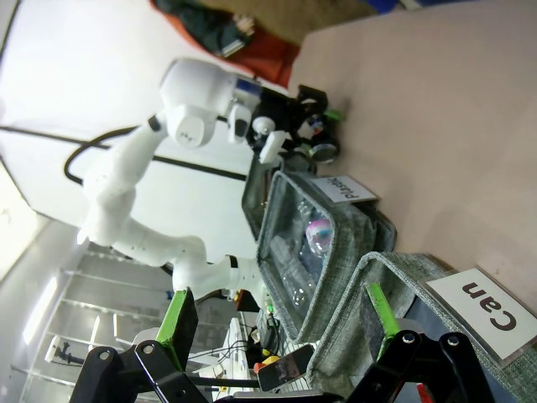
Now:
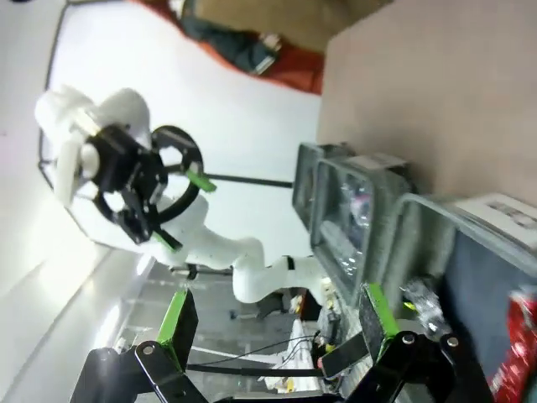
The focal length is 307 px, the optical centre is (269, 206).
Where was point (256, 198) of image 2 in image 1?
[204, 185]
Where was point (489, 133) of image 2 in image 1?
[478, 196]
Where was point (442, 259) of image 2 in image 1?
[399, 312]
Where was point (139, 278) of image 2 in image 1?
[79, 249]
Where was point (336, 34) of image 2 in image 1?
[314, 28]
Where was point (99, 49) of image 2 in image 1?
[64, 9]
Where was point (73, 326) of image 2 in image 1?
[11, 296]
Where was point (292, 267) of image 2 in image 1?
[235, 265]
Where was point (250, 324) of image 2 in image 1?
hidden
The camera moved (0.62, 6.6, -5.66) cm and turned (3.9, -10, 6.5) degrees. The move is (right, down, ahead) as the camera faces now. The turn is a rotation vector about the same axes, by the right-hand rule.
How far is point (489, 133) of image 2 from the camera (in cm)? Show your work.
Match in image 1: (478, 196)
Lens distortion: too large to triangulate
Depth by eye: about 29.3 cm
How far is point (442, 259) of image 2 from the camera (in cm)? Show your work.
Match in image 1: (399, 312)
Lens distortion: too large to triangulate
Depth by eye: about 35.6 cm
